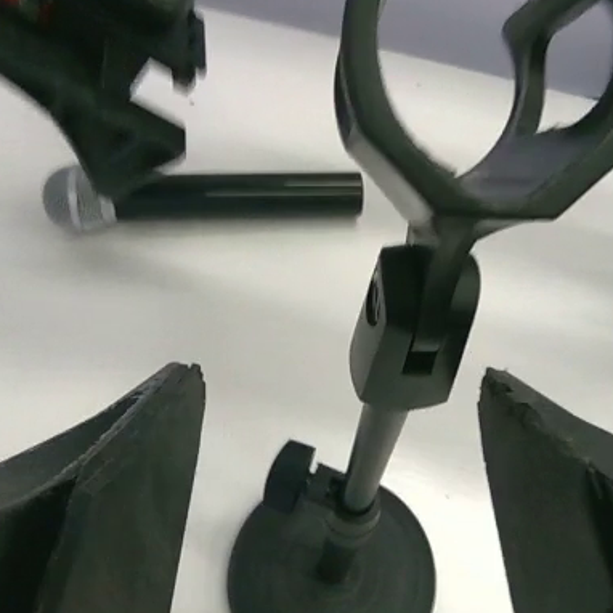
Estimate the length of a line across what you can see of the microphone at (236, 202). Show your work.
Physical span ≈ 23.0 cm
Edge pixels: (42, 198), (361, 206)
Span in the image = √((361 - 42)² + (206 - 198)²) = 319 px
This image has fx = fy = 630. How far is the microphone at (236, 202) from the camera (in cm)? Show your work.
Distance = focal length × physical span / span in the image = 630 × 23.0 / 319 = 45.4 cm
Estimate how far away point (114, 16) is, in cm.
28.9
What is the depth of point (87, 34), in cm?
28.7
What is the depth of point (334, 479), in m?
0.234
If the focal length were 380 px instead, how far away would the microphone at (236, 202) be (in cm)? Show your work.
Distance = focal length × physical span / span in the image = 380 × 23.0 / 319 = 27.4 cm
